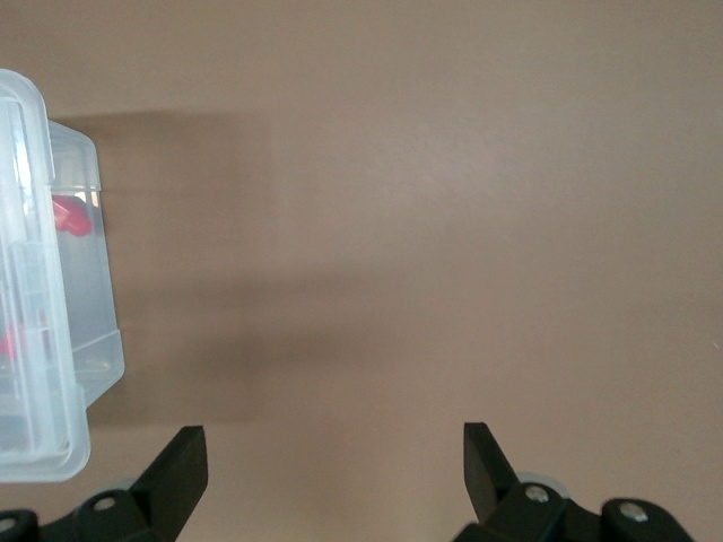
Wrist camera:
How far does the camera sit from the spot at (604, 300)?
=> 56.7 centimetres
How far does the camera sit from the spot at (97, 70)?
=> 55.6 centimetres
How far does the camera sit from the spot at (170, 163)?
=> 57.3 centimetres
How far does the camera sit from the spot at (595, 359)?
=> 57.7 centimetres
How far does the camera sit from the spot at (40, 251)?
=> 41.4 centimetres
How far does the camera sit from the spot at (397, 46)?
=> 53.8 centimetres
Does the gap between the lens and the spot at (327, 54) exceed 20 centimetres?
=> yes
